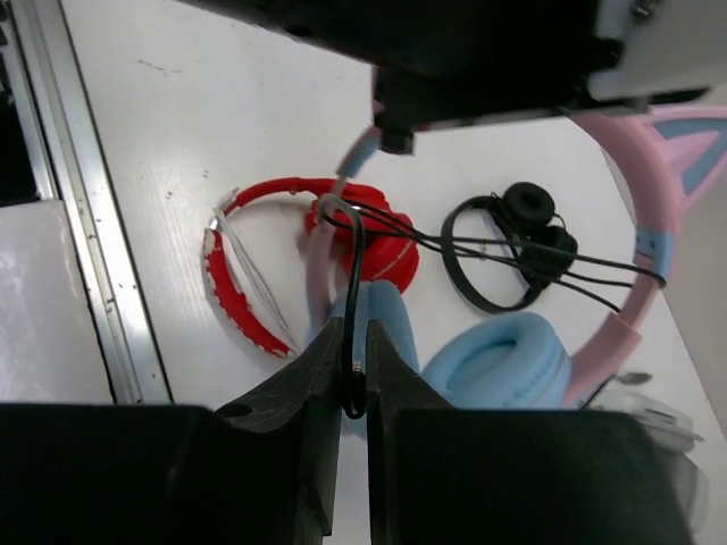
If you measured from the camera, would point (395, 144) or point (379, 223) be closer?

point (395, 144)

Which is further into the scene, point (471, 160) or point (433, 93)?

point (471, 160)

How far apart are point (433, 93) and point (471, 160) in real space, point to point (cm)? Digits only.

49.3

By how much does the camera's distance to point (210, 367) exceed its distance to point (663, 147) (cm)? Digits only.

20.8

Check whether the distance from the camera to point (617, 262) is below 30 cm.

No

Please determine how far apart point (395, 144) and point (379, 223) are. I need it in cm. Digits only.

27.3

